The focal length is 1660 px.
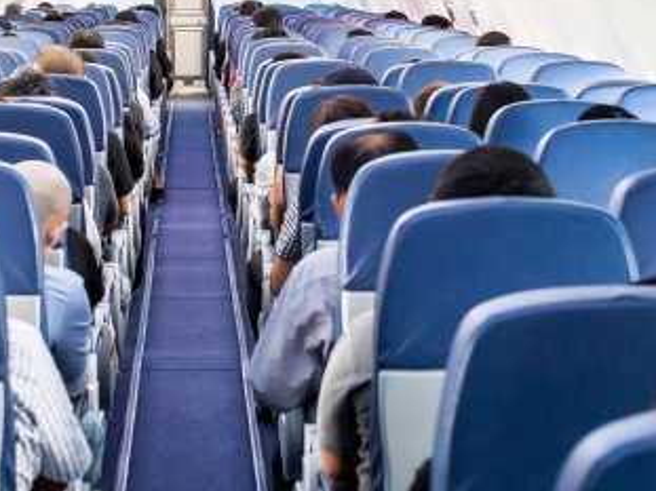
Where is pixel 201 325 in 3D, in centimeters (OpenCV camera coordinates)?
(-77, 49, 1003)

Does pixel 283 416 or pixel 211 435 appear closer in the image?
pixel 283 416

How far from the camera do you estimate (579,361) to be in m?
2.95

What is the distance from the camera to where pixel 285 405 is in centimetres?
542

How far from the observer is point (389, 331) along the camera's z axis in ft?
13.1

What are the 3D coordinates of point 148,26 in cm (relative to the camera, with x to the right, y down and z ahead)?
(-275, -336, 2521)

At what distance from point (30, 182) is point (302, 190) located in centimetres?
163

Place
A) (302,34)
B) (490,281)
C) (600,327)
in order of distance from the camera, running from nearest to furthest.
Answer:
(600,327) → (490,281) → (302,34)

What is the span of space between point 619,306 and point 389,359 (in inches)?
44.7

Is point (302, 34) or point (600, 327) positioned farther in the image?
point (302, 34)

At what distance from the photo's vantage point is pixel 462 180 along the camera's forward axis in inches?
177

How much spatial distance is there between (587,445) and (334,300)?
3.27 m

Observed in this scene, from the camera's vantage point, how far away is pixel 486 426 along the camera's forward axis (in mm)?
2986

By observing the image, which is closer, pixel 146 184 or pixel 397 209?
pixel 397 209

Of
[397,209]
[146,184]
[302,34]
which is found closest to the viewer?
[397,209]

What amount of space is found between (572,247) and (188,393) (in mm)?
4725

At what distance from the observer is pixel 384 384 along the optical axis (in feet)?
13.1

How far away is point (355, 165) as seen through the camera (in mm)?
5827

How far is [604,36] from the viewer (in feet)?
56.7

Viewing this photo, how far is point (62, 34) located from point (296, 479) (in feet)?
45.7

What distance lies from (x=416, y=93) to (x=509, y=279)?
6422 mm

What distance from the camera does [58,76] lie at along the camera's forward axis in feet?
32.3

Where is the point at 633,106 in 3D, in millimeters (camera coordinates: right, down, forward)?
(1595, -730, 8844)
